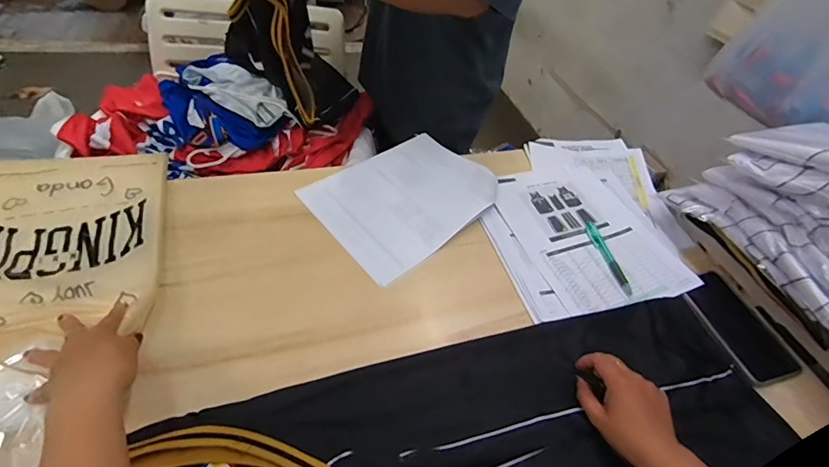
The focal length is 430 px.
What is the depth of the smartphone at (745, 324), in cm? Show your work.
Edge pixels: (700, 275), (789, 377)
Actual size across the line of sight ~ 18.6 cm
Size in the image = sqrt((789 - 700)**2 + (377 - 275)**2) = 135 px
Depth = focal length * actual size / size in the image = 430 * 18.6 / 135 = 59.2 cm
